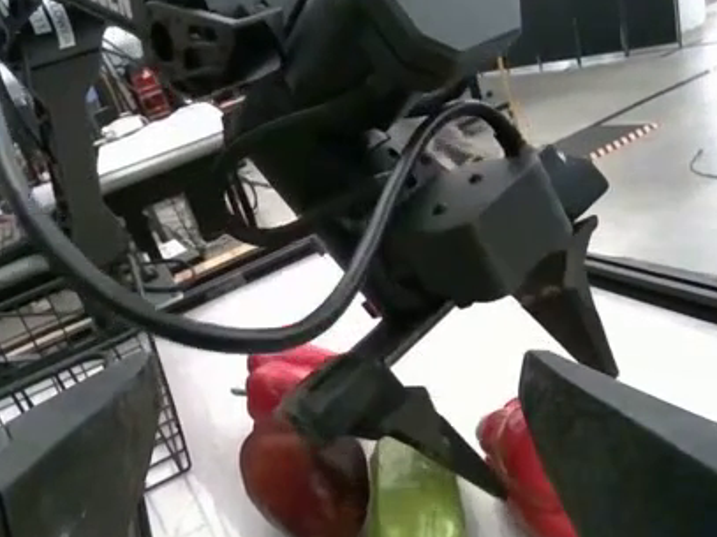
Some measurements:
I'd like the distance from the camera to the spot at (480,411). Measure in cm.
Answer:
38.3 centimetres
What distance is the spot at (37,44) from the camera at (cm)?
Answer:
40.7 centimetres
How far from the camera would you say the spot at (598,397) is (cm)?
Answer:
8.8 centimetres
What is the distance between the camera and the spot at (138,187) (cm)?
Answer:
106.0 centimetres
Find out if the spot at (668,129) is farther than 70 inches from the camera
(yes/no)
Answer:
Yes
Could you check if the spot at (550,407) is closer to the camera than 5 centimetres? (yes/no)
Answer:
No
